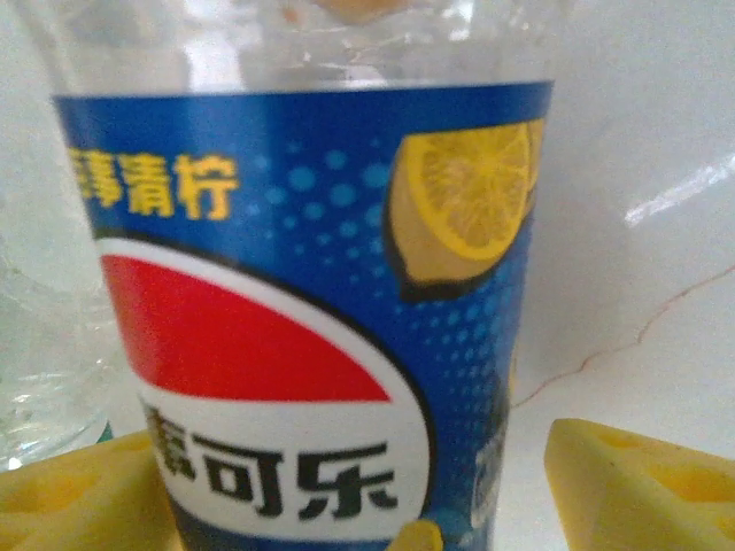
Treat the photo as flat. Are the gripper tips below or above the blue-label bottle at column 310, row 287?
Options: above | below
below
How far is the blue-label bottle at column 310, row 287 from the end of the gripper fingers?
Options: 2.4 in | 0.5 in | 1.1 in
2.4 in
